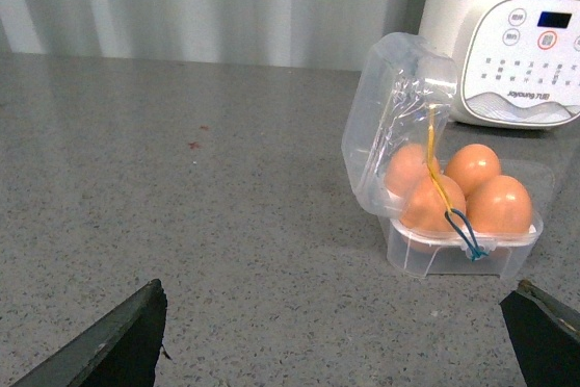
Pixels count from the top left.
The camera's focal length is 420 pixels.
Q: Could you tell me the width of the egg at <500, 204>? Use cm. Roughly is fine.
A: 4
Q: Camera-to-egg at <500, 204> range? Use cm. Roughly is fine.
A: 25
